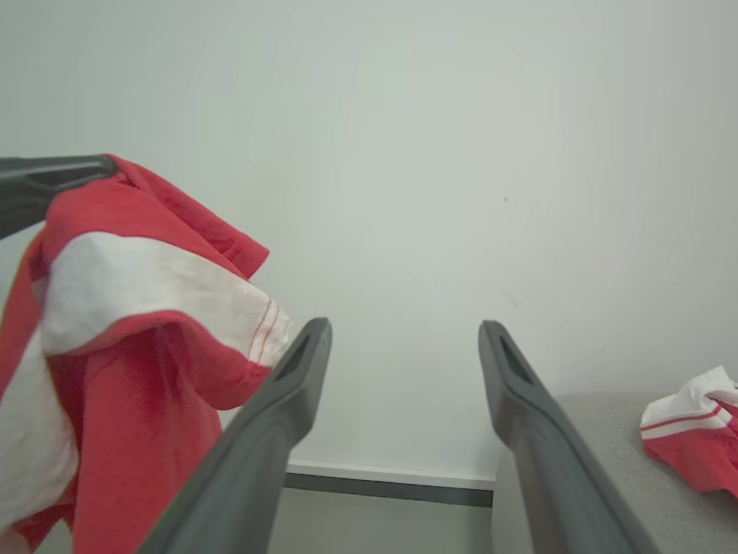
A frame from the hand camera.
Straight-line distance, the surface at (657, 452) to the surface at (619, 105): 0.468 m.
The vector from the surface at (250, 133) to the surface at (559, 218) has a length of 0.512 m.
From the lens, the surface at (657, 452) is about 0.315 m away.
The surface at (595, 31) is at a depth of 0.500 m.
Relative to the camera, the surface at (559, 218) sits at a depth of 0.562 m.
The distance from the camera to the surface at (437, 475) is 0.702 m.
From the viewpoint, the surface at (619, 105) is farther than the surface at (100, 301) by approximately 0.368 m.
